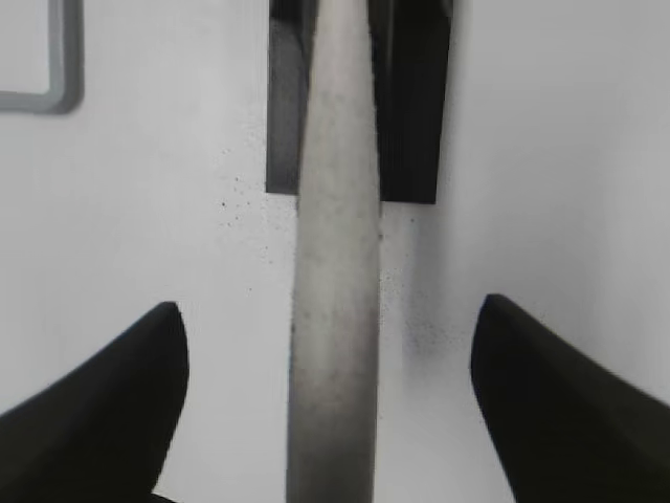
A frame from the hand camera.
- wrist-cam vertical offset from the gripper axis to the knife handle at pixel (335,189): 4.1cm up.
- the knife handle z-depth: 9.5cm.
